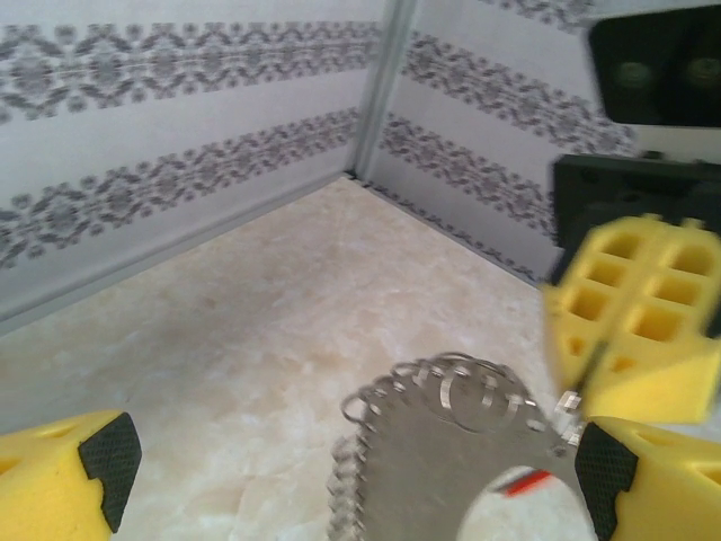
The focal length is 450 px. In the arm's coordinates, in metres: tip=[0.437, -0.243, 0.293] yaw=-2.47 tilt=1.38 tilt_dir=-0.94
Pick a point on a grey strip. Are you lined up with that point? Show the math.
Grey strip: pixel (108, 67)
Where the gripper would land if lowered vertically: below the image
Error right in the image ≈ -0.213 m
Error up in the image ≈ 0.362 m
Image right, in the arm's axes = (cos(yaw), sin(yaw)) = (cos(-2.47), sin(-2.47)) = (-0.783, -0.622)
Image up, in the arm's axes = (-sin(yaw), cos(yaw)) = (0.622, -0.783)
Move = error right × image right + error up × image up = -0.213 × (-0.783, -0.622) + 0.362 × (0.622, -0.783) = (0.392, -0.151) m
Target = tip + move = (0.437, -0.243) + (0.392, -0.151) = (0.829, -0.394) m
Distance to move = √(0.392² + (-0.151)²) = 0.420 m
Lined up (within 0.02 m)? 0.420 ≥ 0.02, so no
